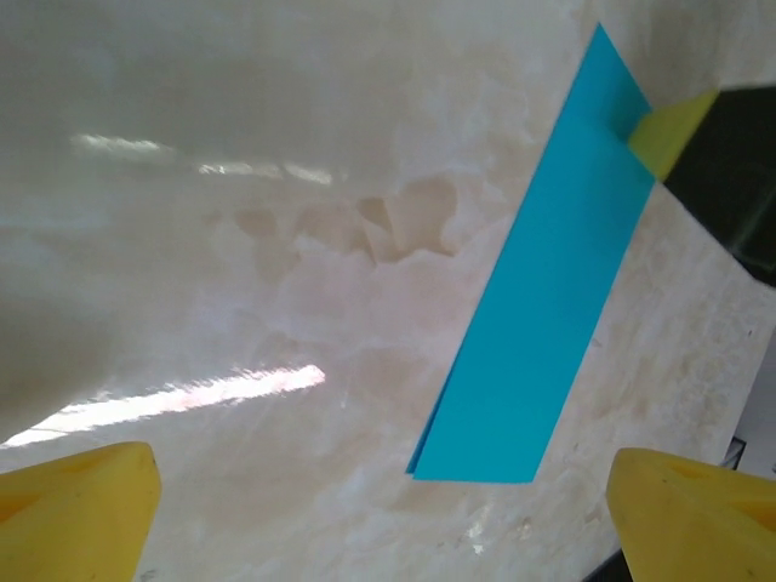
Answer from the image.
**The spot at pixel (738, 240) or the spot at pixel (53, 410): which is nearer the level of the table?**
spot at pixel (53, 410)

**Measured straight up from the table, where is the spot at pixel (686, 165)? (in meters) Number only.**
0.045

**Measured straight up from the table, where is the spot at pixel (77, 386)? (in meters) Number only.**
0.000

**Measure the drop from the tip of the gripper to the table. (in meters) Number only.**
0.055

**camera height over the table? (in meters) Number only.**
0.113

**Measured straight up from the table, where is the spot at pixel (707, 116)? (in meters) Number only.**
0.047

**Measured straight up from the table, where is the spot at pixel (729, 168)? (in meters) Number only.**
0.057

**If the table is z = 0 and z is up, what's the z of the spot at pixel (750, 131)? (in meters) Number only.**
0.059

